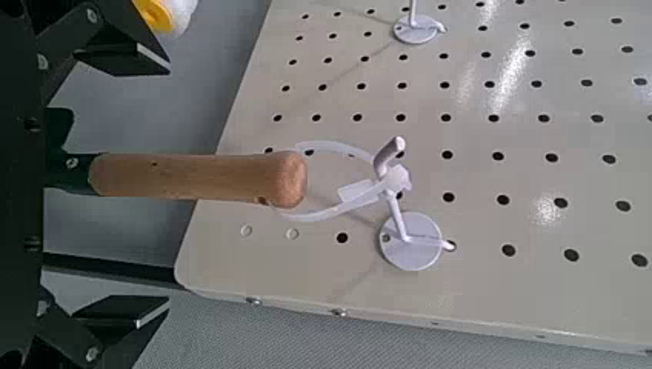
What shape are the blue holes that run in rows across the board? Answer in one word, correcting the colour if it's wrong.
Black
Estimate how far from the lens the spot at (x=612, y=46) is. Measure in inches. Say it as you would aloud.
Nine inches.
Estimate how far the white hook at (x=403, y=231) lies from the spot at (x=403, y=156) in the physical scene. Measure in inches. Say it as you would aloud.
Two inches.
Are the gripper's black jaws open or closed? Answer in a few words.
Wide open
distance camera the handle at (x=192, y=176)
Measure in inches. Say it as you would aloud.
Five inches.
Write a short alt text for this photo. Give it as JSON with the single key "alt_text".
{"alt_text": "A wooden handle between black gripper jaws, next to a cream pegboard with white hooks"}
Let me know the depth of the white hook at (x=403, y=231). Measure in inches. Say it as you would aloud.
Seven inches.
